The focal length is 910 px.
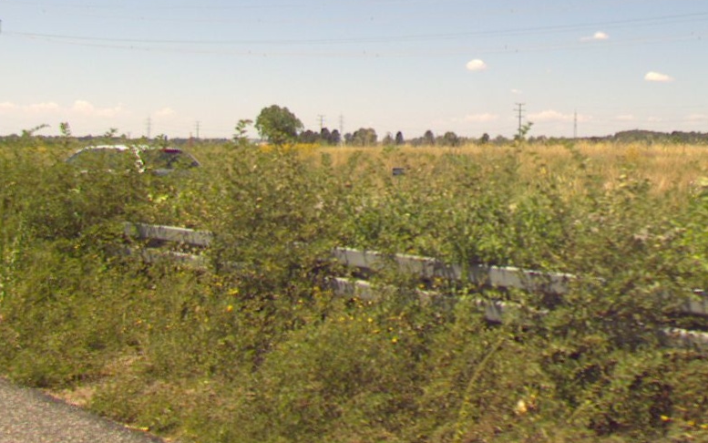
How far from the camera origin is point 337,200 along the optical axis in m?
6.20

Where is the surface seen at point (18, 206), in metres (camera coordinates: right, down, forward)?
(-3.07, -0.17, 8.87)

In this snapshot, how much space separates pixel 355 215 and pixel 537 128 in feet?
4.93

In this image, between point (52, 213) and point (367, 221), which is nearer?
point (367, 221)

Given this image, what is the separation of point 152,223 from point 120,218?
45 centimetres

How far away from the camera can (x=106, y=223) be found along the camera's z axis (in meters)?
7.91

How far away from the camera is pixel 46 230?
824 cm

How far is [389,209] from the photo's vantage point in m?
5.76

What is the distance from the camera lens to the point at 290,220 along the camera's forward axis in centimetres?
665

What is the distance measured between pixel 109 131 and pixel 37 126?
2.19 metres

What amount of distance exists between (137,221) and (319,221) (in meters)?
1.86

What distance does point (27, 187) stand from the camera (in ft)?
30.8

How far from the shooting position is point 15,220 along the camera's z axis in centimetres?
877

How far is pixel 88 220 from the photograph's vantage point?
8302 mm

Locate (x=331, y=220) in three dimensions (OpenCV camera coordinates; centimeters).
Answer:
(-14, -2, 633)

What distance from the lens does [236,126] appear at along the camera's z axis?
6.64 m

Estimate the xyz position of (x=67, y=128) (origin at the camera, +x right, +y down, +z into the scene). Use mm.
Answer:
(-2711, -896, 9063)

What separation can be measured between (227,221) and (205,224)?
29cm

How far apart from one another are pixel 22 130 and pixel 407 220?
4991 millimetres
